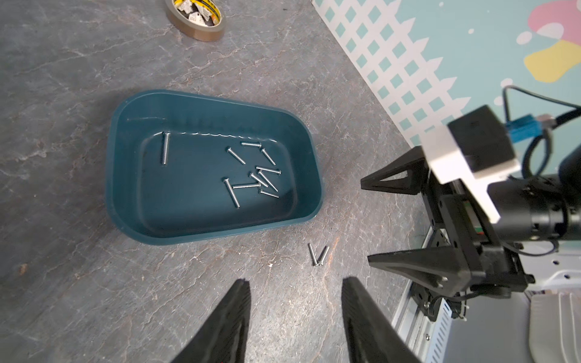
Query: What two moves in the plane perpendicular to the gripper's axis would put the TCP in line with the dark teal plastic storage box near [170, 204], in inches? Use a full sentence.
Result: The gripper should go 5.9 in to the left and 2.2 in down.
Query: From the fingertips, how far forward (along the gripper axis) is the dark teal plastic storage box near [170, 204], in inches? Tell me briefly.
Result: 5.7 in along the approach axis.
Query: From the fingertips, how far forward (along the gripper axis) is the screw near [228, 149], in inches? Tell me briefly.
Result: 9.0 in along the approach axis.
